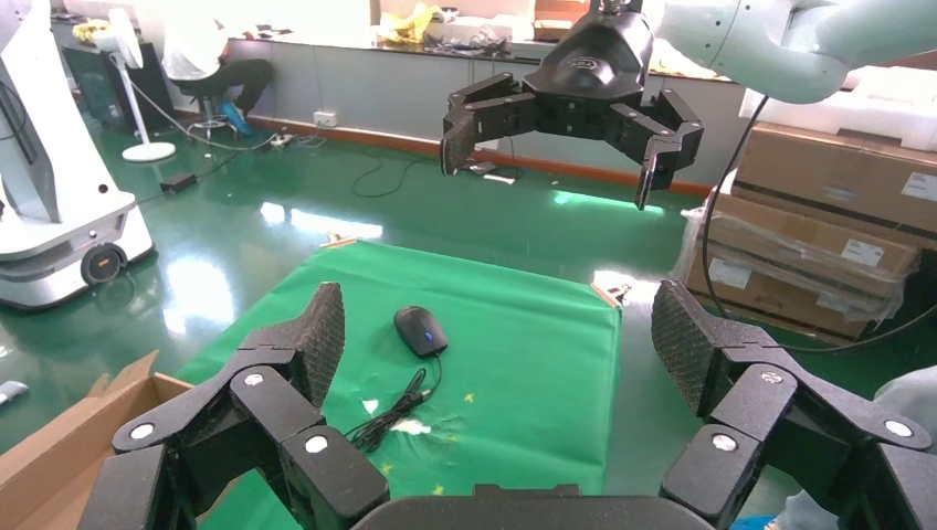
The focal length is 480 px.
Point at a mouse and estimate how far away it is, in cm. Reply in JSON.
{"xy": [420, 329], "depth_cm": 72.4}
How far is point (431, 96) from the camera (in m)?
3.255
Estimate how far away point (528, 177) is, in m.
3.158
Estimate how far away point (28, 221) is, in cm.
189.6
